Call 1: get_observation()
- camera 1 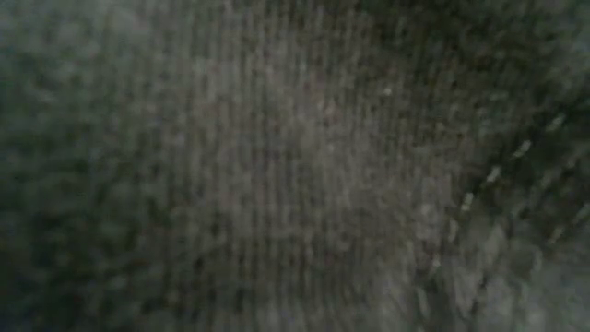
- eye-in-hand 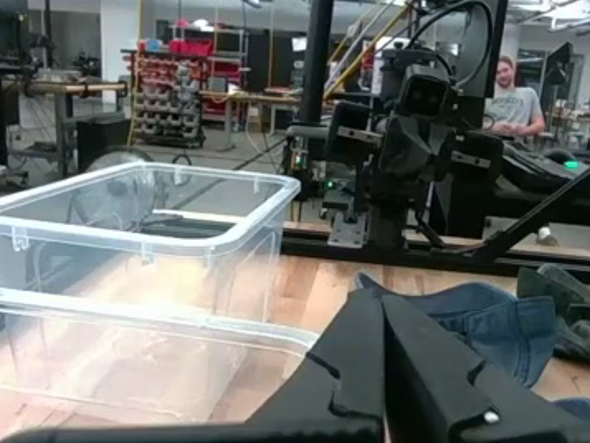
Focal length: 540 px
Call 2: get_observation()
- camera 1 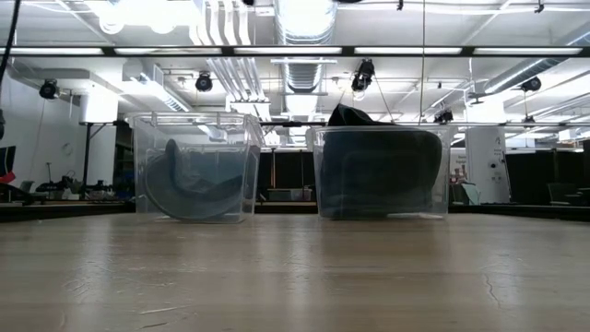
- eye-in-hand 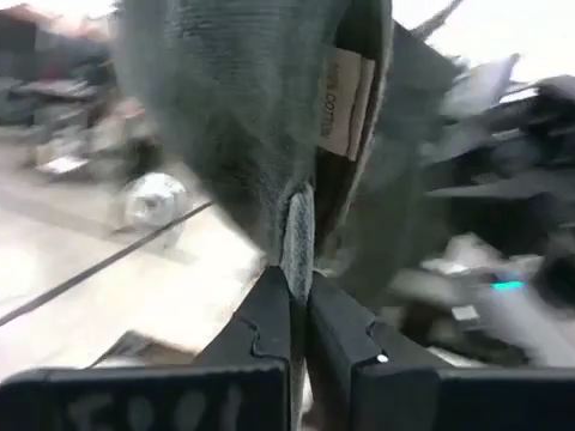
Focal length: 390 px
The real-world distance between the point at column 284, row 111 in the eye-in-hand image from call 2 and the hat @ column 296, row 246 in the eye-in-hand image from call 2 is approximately 3 cm.
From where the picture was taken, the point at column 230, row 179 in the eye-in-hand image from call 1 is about 57 cm away.
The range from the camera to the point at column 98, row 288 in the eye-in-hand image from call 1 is 40 cm.
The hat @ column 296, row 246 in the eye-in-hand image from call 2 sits 10 cm from the camera.
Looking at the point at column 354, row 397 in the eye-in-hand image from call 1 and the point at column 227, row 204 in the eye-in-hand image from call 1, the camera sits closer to the point at column 354, row 397 in the eye-in-hand image from call 1.
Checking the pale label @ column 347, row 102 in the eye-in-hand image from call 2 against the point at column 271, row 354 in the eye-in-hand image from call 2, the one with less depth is the point at column 271, row 354 in the eye-in-hand image from call 2.
